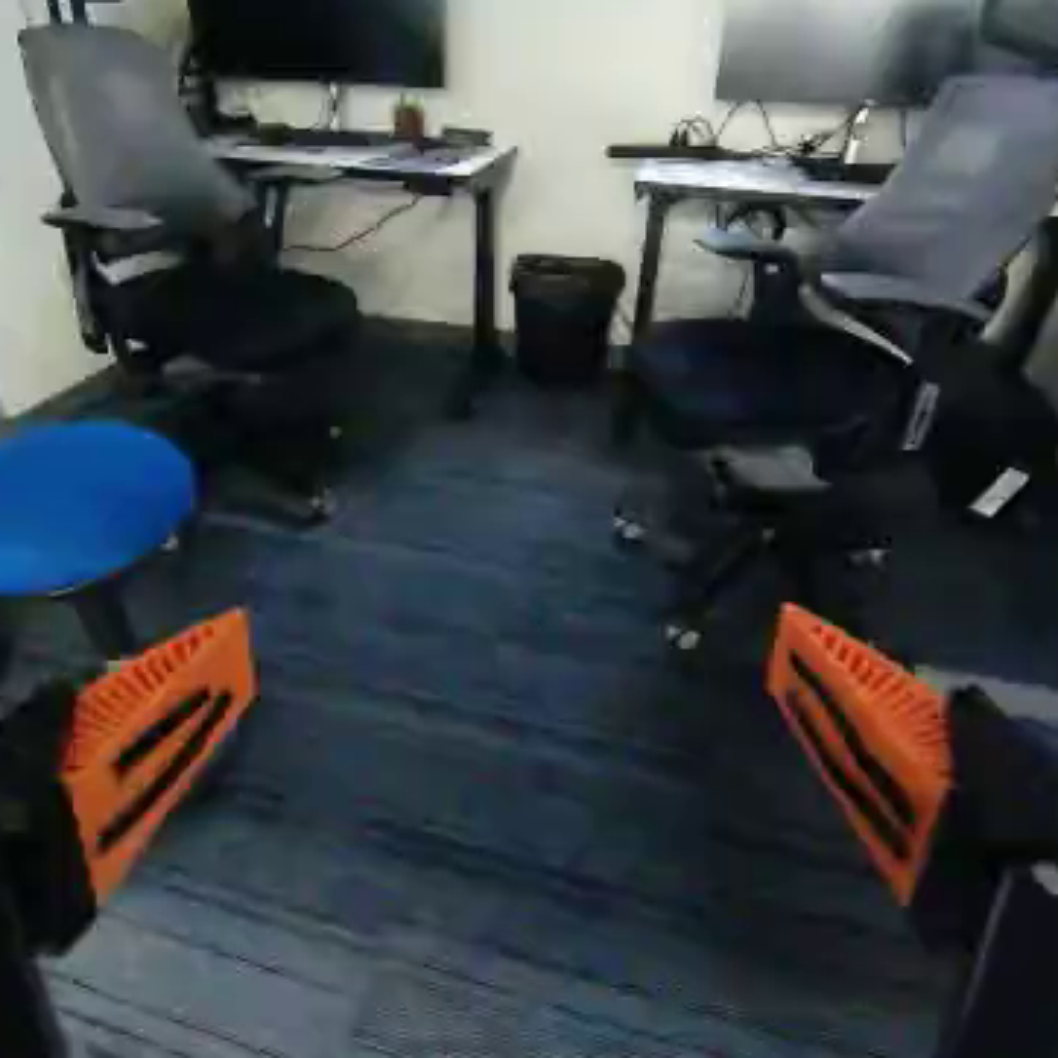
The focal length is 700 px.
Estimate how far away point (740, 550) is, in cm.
152.7
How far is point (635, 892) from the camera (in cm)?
100.7
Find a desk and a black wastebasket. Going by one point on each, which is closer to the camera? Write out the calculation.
Desk: pixel (372, 162), depth ≈ 197.4 cm
Black wastebasket: pixel (565, 322), depth ≈ 230.3 cm
Depths: 197.4 < 230.3
Closer to the camera: desk
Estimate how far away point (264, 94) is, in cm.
244.4
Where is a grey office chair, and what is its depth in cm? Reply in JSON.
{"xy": [132, 135], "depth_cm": 151.5}
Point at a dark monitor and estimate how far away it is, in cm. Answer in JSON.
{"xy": [317, 16], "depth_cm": 207.2}
